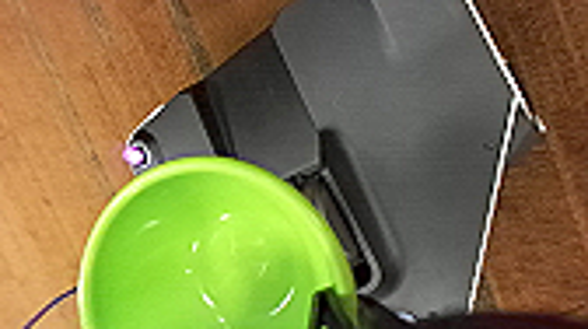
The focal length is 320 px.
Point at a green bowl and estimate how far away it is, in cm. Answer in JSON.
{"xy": [215, 250], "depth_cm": 16.7}
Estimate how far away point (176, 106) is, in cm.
57.5
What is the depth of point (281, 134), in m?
0.509
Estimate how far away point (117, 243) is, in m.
0.148
